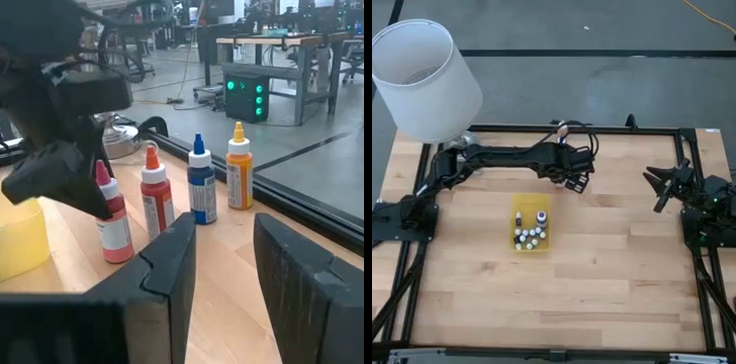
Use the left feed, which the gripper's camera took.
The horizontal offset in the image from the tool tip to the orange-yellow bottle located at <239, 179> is 6 cm right.
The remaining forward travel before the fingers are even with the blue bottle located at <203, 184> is 28 cm.
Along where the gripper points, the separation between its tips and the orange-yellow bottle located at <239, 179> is 32 cm.
